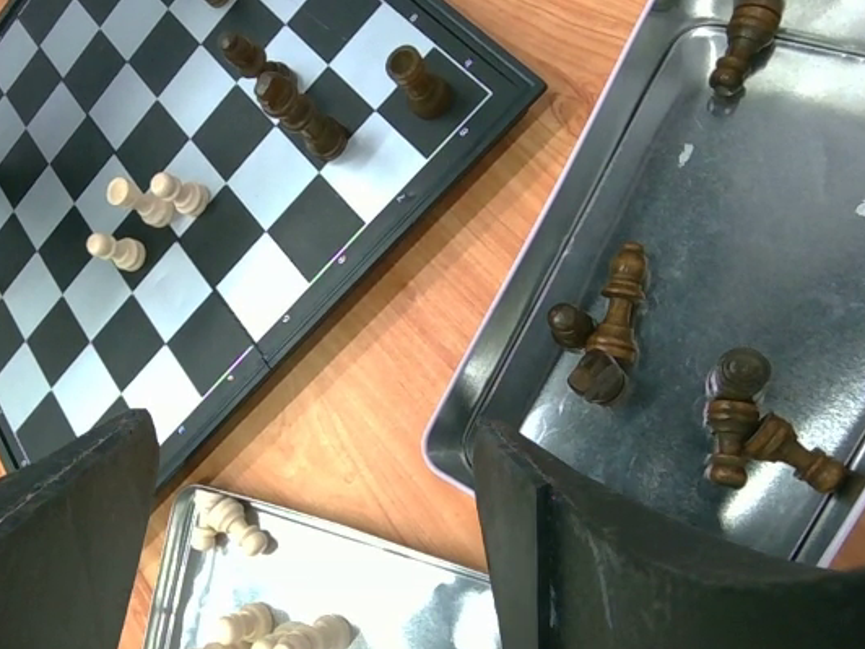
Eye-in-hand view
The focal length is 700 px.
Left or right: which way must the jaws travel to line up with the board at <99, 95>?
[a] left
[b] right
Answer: [a]
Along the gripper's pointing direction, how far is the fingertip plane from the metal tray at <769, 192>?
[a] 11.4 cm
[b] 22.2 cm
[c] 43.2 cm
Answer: [a]
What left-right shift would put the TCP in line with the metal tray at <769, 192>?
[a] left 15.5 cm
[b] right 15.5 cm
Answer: [b]
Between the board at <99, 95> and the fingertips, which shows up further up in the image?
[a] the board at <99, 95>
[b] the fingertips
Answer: [a]
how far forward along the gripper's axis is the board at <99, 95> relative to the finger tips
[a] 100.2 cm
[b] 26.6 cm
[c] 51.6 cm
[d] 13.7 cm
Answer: [b]
